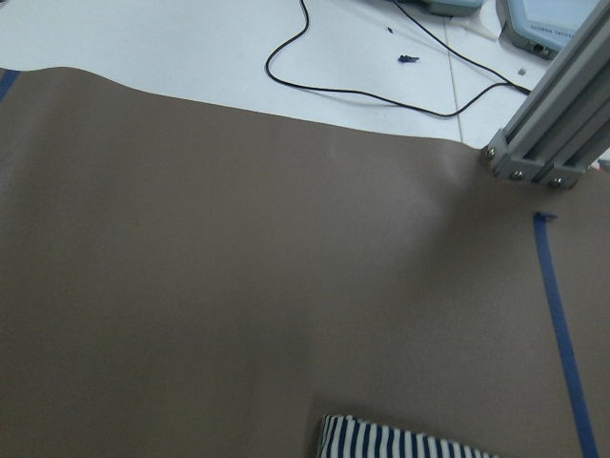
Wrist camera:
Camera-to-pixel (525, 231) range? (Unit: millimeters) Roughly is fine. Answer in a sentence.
The camera is 323 mm from pixel (525, 231).
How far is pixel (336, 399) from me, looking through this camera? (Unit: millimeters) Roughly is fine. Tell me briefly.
242 mm or so.
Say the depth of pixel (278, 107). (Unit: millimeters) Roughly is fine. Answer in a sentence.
Its depth is about 500 mm.
